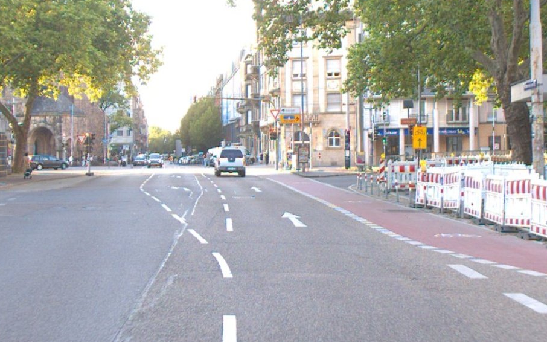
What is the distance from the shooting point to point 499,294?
11.2 meters

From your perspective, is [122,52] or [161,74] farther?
[161,74]

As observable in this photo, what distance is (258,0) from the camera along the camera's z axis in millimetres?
36532

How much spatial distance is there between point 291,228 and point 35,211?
912cm

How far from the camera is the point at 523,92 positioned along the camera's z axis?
29863mm

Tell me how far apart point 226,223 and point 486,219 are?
6031mm

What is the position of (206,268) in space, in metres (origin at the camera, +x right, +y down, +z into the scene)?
(-0.92, 1.27, 13.36)

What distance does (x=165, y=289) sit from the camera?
36.7 ft

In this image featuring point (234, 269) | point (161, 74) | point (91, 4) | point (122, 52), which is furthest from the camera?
point (161, 74)

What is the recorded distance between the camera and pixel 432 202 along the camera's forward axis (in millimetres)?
27742

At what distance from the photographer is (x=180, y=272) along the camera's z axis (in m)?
12.9

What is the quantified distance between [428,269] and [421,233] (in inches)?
235

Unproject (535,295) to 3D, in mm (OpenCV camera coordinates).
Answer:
(2976, 1349, 11163)

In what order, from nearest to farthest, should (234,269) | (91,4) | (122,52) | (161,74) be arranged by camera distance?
1. (234,269)
2. (91,4)
3. (122,52)
4. (161,74)

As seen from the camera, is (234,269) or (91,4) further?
(91,4)

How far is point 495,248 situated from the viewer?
16673 mm

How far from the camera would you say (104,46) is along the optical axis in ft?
205

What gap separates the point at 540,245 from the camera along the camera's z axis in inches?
683

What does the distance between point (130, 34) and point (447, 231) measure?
45.5 meters

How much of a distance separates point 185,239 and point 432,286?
6.43 meters

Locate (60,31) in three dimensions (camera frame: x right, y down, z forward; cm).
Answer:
(-1334, -831, 6070)

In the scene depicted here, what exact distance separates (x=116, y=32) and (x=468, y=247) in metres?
48.9
